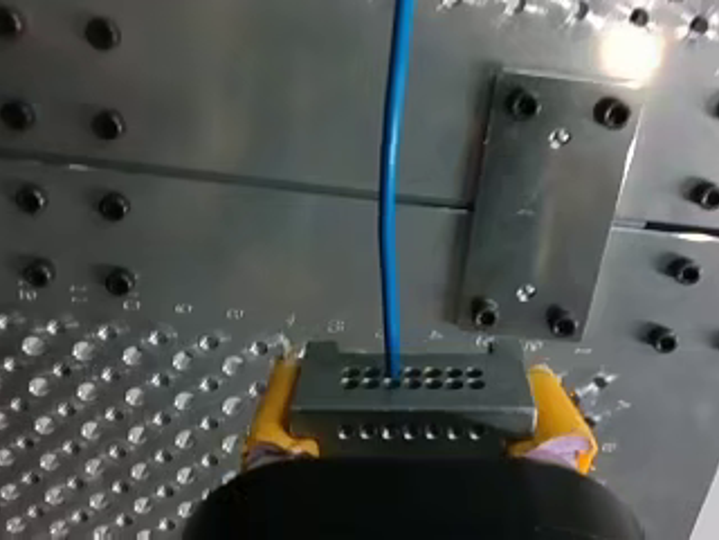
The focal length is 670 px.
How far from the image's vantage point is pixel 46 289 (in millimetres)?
272

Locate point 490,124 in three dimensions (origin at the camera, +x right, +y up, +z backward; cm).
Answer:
(4.5, 4.9, -22.9)

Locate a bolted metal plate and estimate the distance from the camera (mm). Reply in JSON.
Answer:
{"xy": [547, 203], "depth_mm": 238}

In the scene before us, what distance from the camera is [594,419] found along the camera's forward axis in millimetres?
280

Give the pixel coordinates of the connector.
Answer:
(407, 381)

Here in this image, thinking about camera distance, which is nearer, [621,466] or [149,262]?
[149,262]

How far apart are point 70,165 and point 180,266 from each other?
52 mm

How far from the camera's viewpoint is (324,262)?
25.9cm

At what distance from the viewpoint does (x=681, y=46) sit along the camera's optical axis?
0.719 ft

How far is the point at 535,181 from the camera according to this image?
0.235 m

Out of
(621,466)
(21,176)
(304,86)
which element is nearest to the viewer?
(304,86)

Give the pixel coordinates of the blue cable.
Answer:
[392,169]

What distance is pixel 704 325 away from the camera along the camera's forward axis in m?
0.258

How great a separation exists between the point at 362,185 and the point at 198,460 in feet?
0.480

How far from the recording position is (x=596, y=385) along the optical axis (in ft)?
0.895

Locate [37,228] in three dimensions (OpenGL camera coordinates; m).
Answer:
(-0.119, 0.015, -0.261)

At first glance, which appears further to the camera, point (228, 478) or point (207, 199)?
point (228, 478)

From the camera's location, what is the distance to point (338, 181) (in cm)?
24.5

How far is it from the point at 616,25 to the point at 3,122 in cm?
21.0

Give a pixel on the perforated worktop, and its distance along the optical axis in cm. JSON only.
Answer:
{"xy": [59, 372], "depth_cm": 28.7}

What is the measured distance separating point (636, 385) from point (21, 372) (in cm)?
25.4
